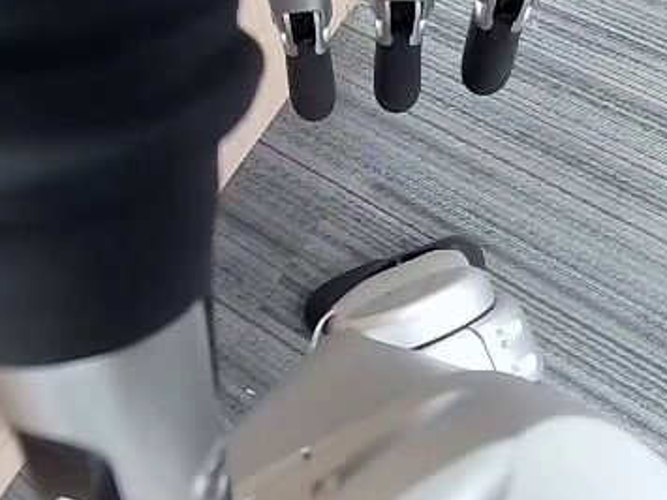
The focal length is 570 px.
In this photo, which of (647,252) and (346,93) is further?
(346,93)

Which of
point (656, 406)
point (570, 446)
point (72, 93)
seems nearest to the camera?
point (72, 93)

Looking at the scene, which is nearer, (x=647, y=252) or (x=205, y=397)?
(x=205, y=397)

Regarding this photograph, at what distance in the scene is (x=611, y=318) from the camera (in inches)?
22.63

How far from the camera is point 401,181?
25.12 inches

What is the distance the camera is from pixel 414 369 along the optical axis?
0.16 m

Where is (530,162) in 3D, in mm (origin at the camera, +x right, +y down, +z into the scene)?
(217, -96, 625)

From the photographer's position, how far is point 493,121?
64.2 cm

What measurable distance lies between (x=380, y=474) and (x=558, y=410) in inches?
1.39

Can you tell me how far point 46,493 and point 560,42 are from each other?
71.1 cm

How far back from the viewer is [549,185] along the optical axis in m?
0.62

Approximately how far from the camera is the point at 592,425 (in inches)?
4.18

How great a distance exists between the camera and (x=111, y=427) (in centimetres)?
6.5

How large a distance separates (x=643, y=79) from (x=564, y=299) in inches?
10.64

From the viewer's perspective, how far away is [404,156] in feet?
2.12

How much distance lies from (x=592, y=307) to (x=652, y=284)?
0.211ft

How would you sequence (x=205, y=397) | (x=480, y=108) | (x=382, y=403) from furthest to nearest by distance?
(x=480, y=108)
(x=382, y=403)
(x=205, y=397)

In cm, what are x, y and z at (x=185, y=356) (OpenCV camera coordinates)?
(-1.7, 1.2, 6.5)

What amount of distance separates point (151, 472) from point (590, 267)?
1.943ft

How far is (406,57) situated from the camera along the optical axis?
191 millimetres

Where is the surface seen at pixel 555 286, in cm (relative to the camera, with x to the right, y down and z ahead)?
(22.8, 3.8, 58.9)

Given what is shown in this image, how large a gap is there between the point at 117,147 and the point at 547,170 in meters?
0.63

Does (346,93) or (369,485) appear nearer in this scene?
(369,485)
